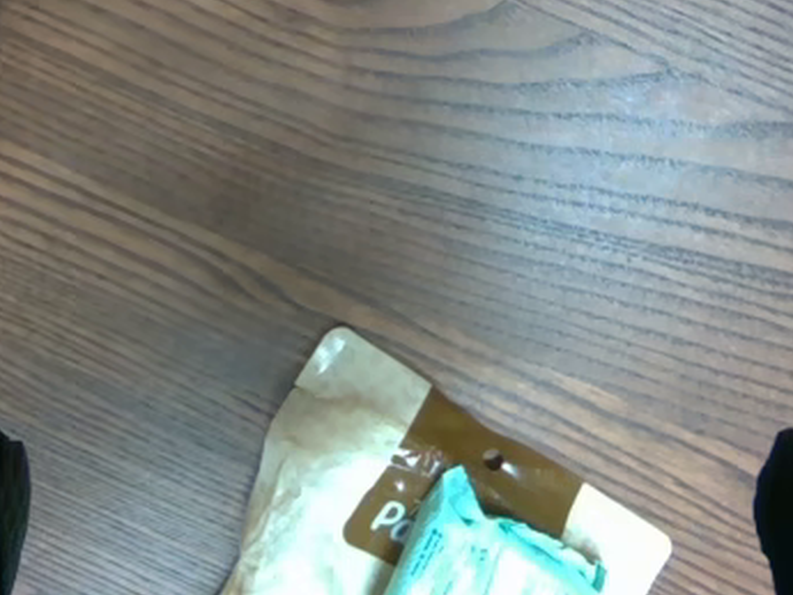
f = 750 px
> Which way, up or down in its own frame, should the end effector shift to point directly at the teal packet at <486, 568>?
down
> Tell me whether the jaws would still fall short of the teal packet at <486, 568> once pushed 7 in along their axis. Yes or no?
No
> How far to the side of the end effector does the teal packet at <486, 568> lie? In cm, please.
right: 3.7
